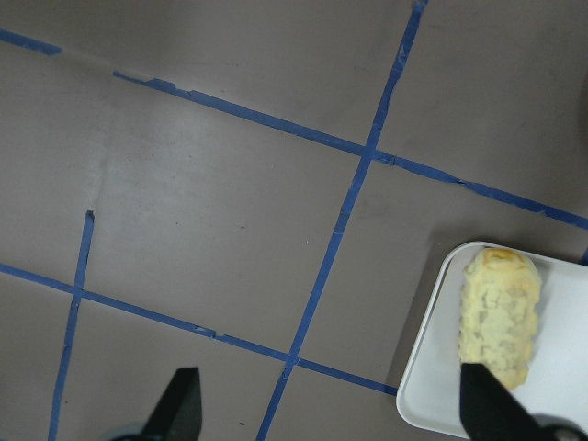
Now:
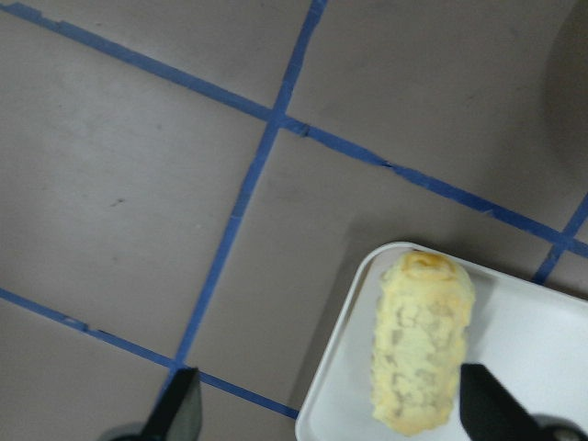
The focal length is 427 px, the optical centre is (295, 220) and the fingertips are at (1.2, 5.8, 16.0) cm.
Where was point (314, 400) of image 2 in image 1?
[408, 377]
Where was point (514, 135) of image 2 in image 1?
[558, 151]
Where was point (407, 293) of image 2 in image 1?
[489, 281]
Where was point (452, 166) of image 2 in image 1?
[511, 179]
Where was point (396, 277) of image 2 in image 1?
[479, 270]
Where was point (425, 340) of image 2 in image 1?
[506, 317]
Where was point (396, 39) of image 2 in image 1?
[461, 86]
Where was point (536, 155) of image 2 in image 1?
[576, 165]
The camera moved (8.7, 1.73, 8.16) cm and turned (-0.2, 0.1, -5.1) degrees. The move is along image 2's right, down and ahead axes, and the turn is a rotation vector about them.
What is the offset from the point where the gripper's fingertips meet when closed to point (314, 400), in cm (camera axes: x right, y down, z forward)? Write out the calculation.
Match in image 1: (408, 377)
Lens distortion: small
With the camera's turn undone = (408, 377) rotated by (0.2, -0.1, 5.1) degrees = (393, 385)
Shift in x = 393 − 314 = 79 px
Pixels from centre = 393 − 295 = 98 px
Depth = (focal length × move right − pixels from centre × move ahead) / shift = (427 × 8.7 − 98 × 8.16) / 79 = (3714.9 − 799.68) / 79 = 2915.22 / 79 = 36.9 cm
Right of the camera = (x − centre x) × depth / focal length = (314 − 295) × 36.9 / 427 = 1.6 cm
Down from the camera = (y − centre y) × depth / focal length = (400 − 220) × 36.9 / 427 = 15.6 cm
Offset = (right, down, depth) − fingertips = (1.6, 15.6, 36.9) − (1.2, 5.8, 16.0) = (0.4, 9.8, 20.9) cm
Is that point where the fingertips would close? no
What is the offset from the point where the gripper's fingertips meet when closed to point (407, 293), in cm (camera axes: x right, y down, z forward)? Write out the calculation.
Match in image 1: (489, 281)
Lens distortion: small
With the camera's turn undone = (489, 281) rotated by (0.2, -0.1, 5.1) degrees = (482, 296)
Shift in x = 482 − 407 = 75 px
Pixels from centre = 482 − 295 = 187 px
Depth = (focal length × move right − pixels from centre × move ahead) / shift = (427 × 8.7 − 187 × 8.16) / 75 = (3714.9 − 1525.92) / 75 = 2188.98 / 75 = 29.2 cm
Right of the camera = (x − centre x) × depth / focal length = (407 − 295) × 29.2 / 427 = 7.7 cm
Down from the camera = (y − centre y) × depth / focal length = (293 − 220) × 29.2 / 427 = 5.0 cm
Offset = (right, down, depth) − fingertips = (7.7, 5.0, 29.2) − (1.2, 5.8, 16.0) = (6.5, -0.8, 13.2) cm
Is that point where the fingertips would close? no
